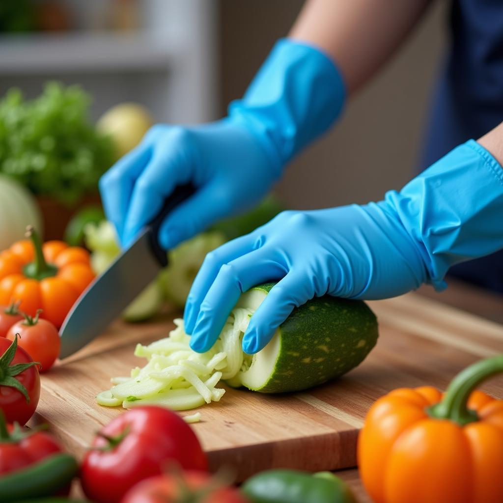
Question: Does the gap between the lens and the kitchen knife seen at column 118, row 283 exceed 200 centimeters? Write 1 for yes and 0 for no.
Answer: 0

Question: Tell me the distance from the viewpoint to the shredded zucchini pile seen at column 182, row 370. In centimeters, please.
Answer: 74.3 centimeters

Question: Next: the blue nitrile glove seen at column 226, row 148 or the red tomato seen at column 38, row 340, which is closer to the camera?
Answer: the red tomato

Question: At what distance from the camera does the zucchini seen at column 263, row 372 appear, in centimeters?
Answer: 74.1 centimeters

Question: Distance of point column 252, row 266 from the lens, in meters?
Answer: 0.758 meters

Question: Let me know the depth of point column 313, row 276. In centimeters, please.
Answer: 74.8 centimeters

